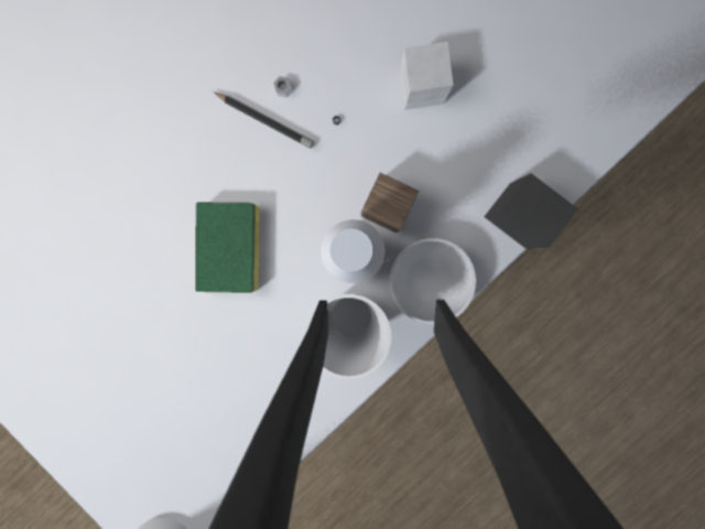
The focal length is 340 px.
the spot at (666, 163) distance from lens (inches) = 42.8
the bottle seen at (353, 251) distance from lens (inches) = 9.4
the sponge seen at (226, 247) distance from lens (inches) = 15.5
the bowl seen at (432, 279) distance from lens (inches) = 16.1
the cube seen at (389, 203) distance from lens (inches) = 14.4
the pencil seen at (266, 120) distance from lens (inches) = 15.9
